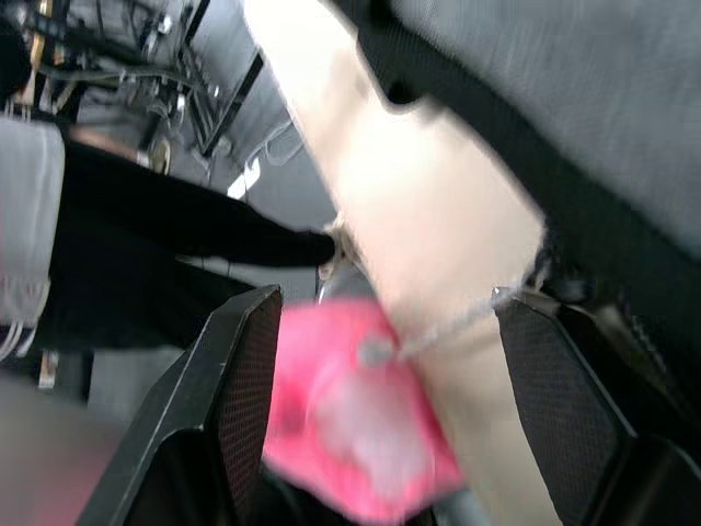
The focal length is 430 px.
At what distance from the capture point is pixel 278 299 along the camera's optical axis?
0.106 metres

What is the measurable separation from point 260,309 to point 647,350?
0.071 metres

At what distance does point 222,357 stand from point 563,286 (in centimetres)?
6.9

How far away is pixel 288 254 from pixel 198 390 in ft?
2.921

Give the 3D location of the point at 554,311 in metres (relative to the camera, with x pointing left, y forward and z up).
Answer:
(-0.038, 0.079, -0.009)

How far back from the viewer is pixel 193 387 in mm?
64

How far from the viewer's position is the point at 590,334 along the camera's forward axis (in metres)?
0.072

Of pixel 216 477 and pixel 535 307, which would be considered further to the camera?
pixel 535 307

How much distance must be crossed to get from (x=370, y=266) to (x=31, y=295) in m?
0.601

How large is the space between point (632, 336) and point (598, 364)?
0.017 metres

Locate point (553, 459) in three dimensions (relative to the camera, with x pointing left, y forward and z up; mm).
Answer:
(-36, 73, -34)

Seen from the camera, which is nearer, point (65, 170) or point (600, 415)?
point (600, 415)

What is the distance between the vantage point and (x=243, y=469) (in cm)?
6.7

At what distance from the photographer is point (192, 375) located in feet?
0.217

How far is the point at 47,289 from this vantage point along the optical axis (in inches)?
22.71

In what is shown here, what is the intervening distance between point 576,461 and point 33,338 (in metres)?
0.700

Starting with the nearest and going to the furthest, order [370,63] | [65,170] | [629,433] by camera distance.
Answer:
[629,433]
[370,63]
[65,170]

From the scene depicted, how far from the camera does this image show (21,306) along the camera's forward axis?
0.561 metres

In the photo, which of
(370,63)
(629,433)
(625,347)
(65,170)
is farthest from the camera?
(65,170)

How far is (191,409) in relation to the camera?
0.060 meters

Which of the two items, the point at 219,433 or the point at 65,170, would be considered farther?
the point at 65,170

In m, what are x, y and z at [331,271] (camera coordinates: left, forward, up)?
(0.042, 1.056, -0.020)

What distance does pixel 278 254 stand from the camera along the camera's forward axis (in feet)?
3.065
